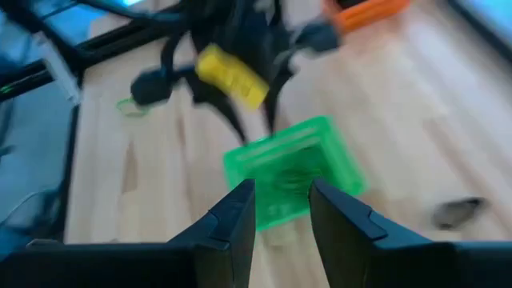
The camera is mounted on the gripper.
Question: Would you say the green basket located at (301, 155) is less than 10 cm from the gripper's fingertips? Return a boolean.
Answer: false

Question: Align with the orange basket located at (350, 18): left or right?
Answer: right

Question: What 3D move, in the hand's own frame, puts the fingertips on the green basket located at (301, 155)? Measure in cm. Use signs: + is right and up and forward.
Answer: [4.7, -9.2, 25.2]

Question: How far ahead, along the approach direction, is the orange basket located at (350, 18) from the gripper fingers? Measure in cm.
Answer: 39.0

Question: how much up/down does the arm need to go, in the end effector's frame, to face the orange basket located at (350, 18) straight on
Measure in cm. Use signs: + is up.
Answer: 10.1

